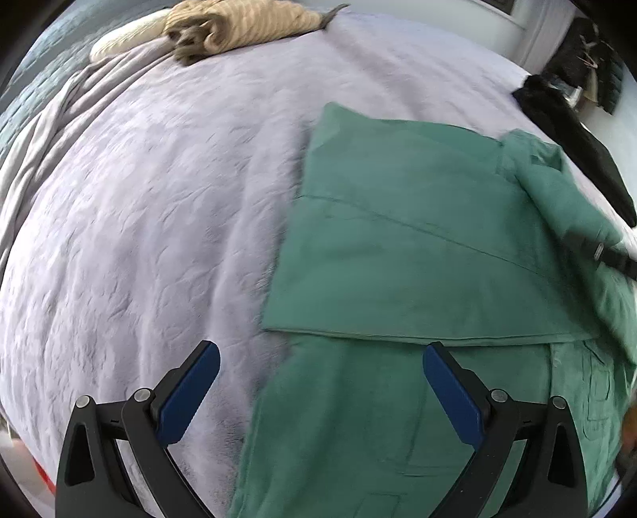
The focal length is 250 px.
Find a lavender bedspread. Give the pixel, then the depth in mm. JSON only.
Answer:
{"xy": [139, 199], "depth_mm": 188}

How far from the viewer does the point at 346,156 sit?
0.647 feet

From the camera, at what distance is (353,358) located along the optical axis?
132 mm

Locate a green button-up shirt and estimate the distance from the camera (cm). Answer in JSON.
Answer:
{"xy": [417, 246], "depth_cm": 16.1}

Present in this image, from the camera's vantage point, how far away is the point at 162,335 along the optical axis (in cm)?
14.0

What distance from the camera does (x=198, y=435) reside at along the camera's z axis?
0.374 ft

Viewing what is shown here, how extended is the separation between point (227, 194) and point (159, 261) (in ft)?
0.256

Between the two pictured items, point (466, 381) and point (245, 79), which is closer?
point (466, 381)

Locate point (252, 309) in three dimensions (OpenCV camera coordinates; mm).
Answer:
(-41, 24, 148)

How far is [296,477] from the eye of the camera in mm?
103

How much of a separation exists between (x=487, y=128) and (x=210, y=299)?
1.246ft

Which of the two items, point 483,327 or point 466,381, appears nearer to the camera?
point 466,381

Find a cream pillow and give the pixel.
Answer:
(127, 31)

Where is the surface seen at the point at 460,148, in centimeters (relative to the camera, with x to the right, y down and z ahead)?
(15.3, -13.4, 21.3)

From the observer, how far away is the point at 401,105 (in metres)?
0.238

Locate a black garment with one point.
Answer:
(573,147)

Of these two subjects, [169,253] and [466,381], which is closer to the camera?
[466,381]

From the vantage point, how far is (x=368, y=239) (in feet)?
0.532

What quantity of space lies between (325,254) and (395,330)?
0.065 m

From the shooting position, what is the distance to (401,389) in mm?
126

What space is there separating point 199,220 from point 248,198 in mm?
44
